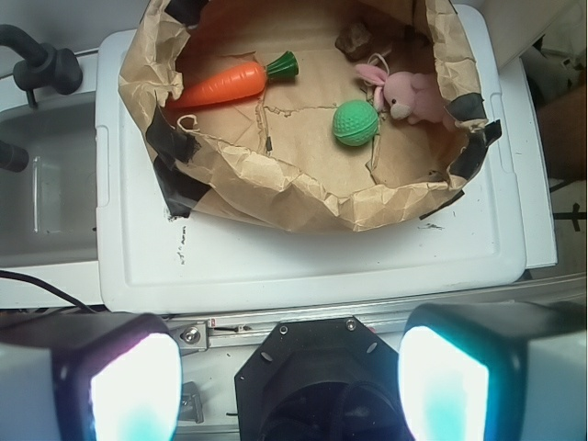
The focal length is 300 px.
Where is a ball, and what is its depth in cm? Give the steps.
Position in the image: (355, 123)
Edges: (355, 100), (355, 146)
Apparent size = 146 − 100 = 46 px
True size ≈ 4.1 cm
Distance from the camera = focal length × true size / apparent size = 300 × 4.1 / 46 = 26.7 cm
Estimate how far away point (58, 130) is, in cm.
31.5
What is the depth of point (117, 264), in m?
0.288
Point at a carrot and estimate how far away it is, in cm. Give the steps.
Position in the image: (225, 84)
Edges: (172, 108), (296, 61)
Apparent size = √((296 − 172)² + (108 − 61)²) = 133 px
True size ≈ 12.9 cm
Distance from the camera = focal length × true size / apparent size = 300 × 12.9 / 133 = 29.1 cm
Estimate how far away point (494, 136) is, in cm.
17.7
